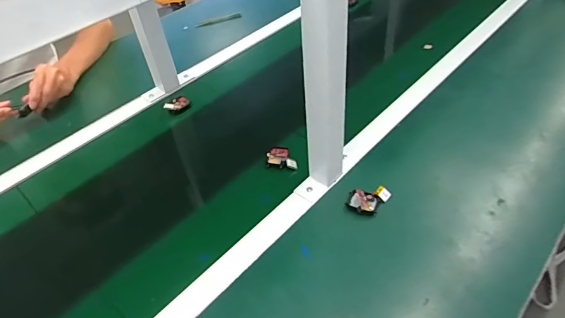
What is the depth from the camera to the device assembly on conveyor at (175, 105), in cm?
84.8
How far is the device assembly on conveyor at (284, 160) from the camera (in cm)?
70.5
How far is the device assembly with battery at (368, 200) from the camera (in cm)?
61.1
